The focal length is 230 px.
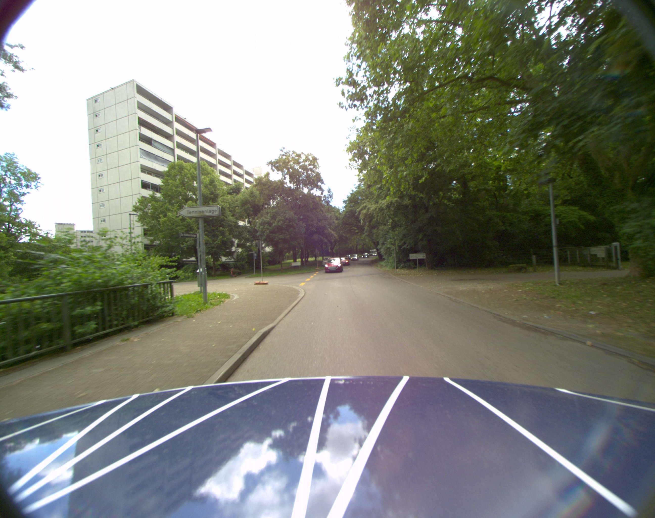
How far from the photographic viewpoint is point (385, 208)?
1824 cm

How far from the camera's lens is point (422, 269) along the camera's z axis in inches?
760

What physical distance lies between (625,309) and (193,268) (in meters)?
33.6

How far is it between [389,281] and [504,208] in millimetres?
13116

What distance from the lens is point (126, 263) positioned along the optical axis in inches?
246

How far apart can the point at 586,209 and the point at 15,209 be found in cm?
5652

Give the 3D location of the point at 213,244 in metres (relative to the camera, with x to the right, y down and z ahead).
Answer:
(-12.93, -1.86, 25.83)

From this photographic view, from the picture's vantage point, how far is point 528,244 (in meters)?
19.7

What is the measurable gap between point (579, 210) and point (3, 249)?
56397 millimetres

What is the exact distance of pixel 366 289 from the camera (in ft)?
37.3

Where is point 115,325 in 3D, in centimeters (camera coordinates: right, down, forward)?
(-444, 132, 478)

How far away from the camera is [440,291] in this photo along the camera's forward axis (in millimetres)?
10044

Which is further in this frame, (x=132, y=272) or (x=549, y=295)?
(x=549, y=295)

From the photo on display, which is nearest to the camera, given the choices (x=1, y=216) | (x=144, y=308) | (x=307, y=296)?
(x=144, y=308)

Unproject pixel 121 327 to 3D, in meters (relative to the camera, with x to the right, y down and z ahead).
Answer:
(-4.46, 1.41, 4.95)

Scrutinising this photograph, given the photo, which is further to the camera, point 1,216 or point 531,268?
point 1,216

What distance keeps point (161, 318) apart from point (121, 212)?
150ft

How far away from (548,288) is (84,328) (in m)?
13.1

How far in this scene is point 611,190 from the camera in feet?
26.6

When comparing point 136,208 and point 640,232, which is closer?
point 640,232

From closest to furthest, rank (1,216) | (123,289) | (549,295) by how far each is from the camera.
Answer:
1. (123,289)
2. (549,295)
3. (1,216)

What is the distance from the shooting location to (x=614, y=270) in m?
13.0

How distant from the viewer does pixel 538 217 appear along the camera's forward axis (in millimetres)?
18775
